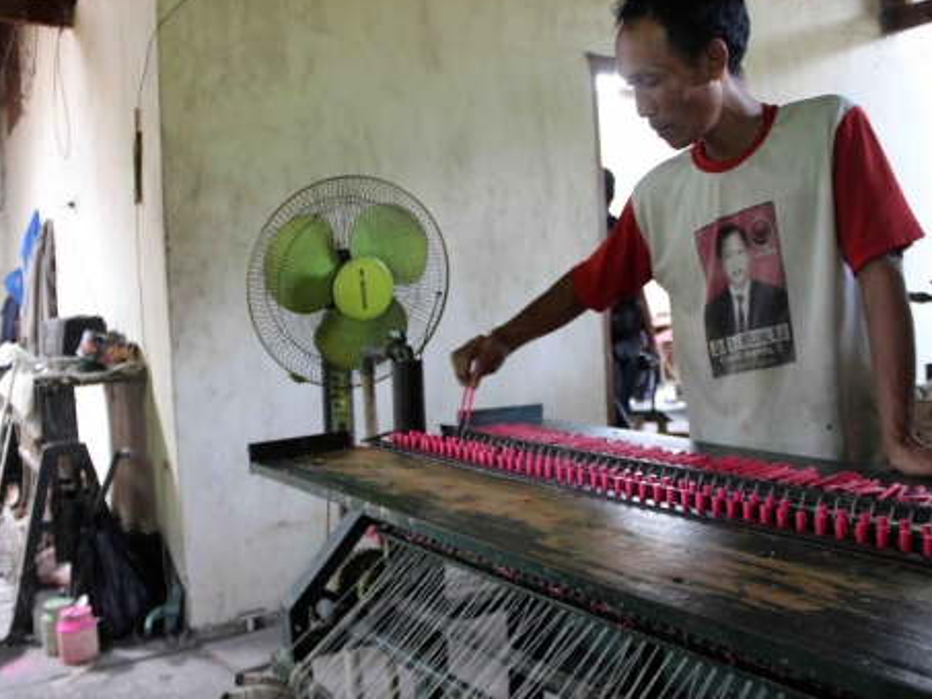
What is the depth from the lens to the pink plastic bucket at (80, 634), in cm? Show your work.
Opposite edges: (77, 604), (77, 665)
True size across the view ≈ 23.4 cm
Apparent size = 665 − 604 = 61 px
Focal length ≈ 880 px
Depth = focal length × true size / apparent size = 880 × 23.4 / 61 = 337.6 cm
